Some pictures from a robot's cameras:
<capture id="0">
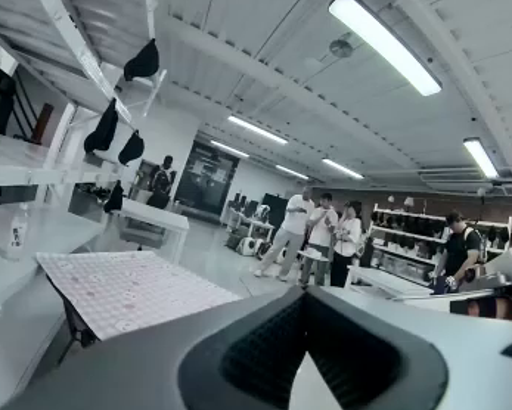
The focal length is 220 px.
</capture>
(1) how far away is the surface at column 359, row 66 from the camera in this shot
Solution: roughly 1.91 m
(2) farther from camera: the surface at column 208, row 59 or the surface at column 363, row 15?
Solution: the surface at column 208, row 59
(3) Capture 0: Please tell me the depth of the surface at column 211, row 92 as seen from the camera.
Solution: roughly 3.91 m
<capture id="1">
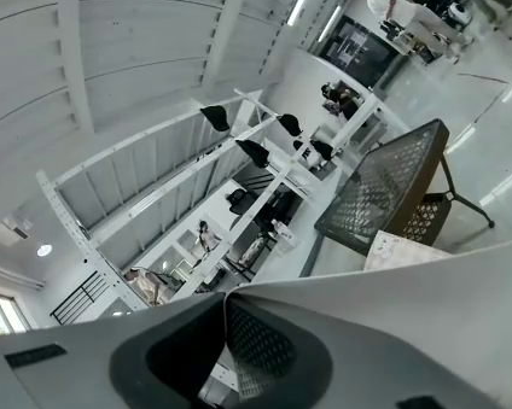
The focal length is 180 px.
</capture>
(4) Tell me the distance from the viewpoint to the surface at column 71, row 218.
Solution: roughly 0.54 m
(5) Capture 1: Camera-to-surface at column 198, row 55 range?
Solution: roughly 1.75 m
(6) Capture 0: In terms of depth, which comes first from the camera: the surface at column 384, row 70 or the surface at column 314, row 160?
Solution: the surface at column 384, row 70
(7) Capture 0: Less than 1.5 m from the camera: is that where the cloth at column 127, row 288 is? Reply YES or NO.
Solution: YES
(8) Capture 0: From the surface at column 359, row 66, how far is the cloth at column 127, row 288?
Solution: roughly 2.65 m
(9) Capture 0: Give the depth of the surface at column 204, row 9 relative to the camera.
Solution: roughly 1.86 m
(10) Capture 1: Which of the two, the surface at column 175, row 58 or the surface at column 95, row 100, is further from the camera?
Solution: the surface at column 175, row 58
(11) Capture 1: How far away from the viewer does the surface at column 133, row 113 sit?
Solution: roughly 1.63 m
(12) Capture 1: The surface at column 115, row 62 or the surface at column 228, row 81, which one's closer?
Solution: the surface at column 115, row 62
